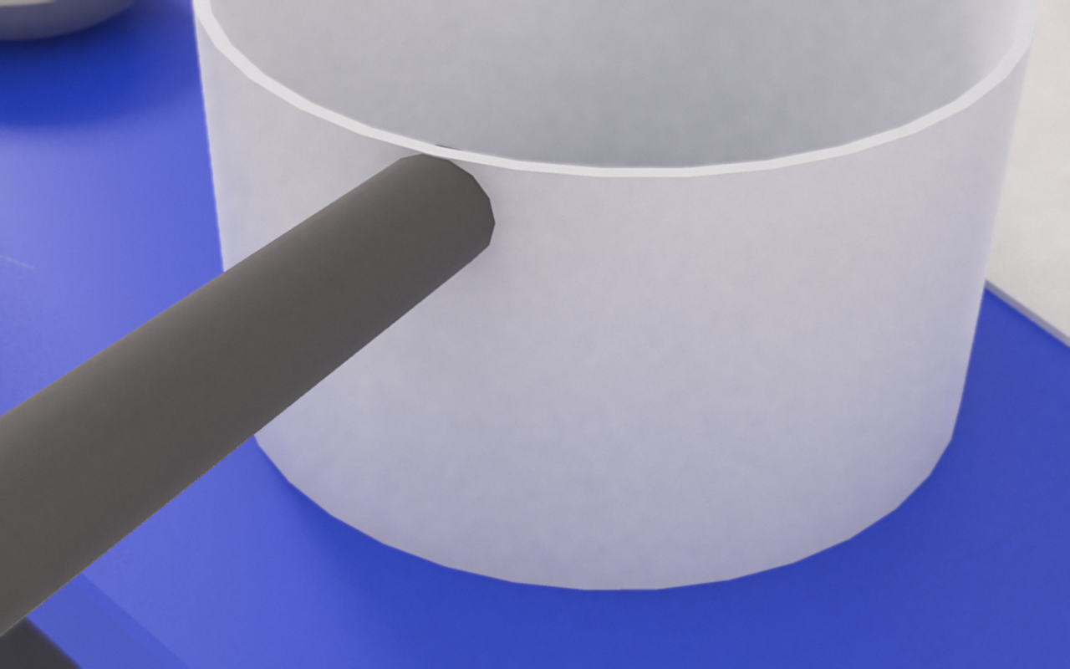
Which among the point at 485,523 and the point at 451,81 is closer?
the point at 485,523

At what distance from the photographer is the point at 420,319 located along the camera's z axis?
1.228 ft

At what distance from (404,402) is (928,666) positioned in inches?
4.36

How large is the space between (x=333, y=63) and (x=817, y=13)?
4.57 inches

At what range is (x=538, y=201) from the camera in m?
0.351

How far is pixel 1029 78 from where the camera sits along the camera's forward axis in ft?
1.904

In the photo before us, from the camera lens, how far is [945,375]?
41.7cm

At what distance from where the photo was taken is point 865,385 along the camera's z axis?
39.2cm

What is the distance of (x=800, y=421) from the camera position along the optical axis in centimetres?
38.8

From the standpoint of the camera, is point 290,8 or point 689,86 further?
point 689,86

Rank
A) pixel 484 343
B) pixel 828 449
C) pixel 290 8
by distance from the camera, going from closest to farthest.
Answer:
pixel 484 343 < pixel 828 449 < pixel 290 8

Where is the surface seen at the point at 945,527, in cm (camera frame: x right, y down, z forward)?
(8.4, 4.0, 42.0)

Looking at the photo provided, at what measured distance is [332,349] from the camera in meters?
0.304

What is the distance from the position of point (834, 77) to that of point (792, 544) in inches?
5.38

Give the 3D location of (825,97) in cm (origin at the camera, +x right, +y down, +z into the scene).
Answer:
(7.1, -5.8, 49.8)

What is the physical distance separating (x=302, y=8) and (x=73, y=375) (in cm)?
21.7

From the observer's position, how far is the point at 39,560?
240 mm

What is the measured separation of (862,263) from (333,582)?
0.121 m

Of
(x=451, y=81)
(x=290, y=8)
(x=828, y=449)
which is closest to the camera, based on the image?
(x=828, y=449)

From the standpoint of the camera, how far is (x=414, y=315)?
0.375 meters

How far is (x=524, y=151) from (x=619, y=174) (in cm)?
18.4

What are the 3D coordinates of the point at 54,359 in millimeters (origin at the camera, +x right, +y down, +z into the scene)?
(-109, 6, 464)
